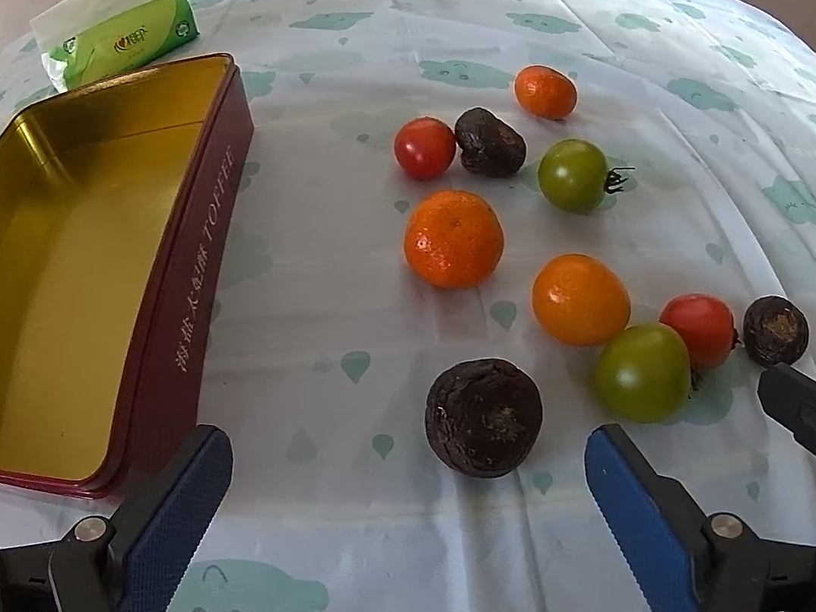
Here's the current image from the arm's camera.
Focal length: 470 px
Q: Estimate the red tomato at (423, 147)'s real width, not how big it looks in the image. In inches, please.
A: roughly 1in
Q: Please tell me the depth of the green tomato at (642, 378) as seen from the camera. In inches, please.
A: 6in or so.
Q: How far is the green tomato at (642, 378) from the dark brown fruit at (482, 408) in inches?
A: Looks like 2in.
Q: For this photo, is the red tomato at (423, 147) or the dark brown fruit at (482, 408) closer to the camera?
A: The dark brown fruit.
